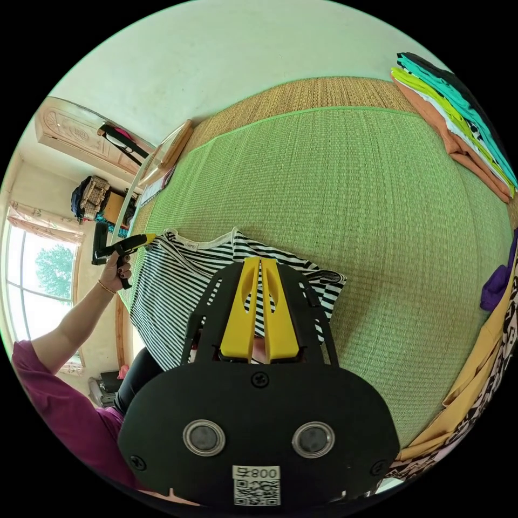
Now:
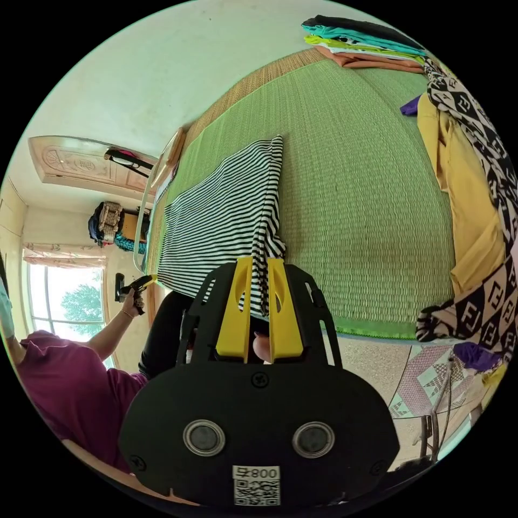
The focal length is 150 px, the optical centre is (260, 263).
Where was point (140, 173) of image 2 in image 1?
[133, 158]
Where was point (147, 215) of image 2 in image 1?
[134, 200]
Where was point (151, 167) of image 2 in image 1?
[146, 155]
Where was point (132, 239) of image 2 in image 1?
[113, 222]
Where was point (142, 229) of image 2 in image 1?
[126, 214]
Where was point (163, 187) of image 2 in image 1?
[152, 191]
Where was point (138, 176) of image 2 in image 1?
[131, 160]
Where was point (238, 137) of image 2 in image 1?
[264, 192]
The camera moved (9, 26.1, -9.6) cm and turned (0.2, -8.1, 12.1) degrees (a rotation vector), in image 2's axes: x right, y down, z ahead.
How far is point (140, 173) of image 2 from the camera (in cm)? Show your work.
In image 1: (133, 158)
Lens distortion: too large to triangulate
Depth by eye ~ 110.2 cm
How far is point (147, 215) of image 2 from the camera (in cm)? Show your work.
In image 1: (134, 200)
Lens distortion: too large to triangulate
Depth by eye ~ 209.9 cm
